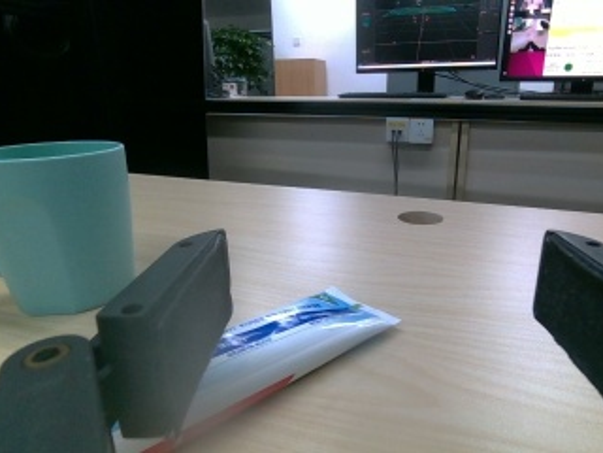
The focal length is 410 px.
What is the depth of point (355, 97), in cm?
134.3
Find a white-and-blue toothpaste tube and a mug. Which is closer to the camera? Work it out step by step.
White-and-blue toothpaste tube: at (272, 348), depth: about 18.7 cm
Mug: at (48, 189), depth: about 22.6 cm
Depths: 18.7 < 22.6
Answer: white-and-blue toothpaste tube
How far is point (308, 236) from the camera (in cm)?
39.6
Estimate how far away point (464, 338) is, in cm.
23.4
